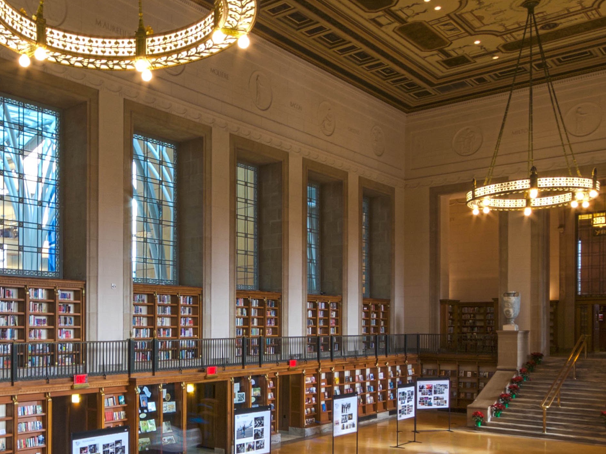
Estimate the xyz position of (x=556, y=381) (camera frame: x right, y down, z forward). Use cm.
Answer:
(692, 442, 2009)

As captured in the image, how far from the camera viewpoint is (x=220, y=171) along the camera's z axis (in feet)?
58.1

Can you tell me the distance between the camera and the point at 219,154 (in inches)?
699

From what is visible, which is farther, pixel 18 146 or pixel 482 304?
pixel 482 304

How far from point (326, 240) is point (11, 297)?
1203cm

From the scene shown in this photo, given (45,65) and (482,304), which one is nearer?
(45,65)

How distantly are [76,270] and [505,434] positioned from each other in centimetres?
1138

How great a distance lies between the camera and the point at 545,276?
23111 mm

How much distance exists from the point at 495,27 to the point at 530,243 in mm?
6881

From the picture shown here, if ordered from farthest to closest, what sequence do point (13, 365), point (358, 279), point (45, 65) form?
point (358, 279) > point (45, 65) > point (13, 365)

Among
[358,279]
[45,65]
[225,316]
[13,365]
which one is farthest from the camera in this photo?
[358,279]

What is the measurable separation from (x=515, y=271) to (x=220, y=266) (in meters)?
10.6

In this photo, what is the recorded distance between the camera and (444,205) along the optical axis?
2524 centimetres

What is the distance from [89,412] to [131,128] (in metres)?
6.36

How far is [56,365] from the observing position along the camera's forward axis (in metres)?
12.4

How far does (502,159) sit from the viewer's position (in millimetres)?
23809

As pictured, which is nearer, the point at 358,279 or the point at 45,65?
the point at 45,65

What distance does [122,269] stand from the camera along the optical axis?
14.4m

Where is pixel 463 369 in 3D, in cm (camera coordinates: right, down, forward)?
(496, 463, 2251)

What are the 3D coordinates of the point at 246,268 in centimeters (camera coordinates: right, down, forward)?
(-171, 124, 1976)

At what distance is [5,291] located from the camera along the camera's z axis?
1228 centimetres

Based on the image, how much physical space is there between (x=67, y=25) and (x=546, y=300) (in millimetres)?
16603

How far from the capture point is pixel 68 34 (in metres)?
8.22
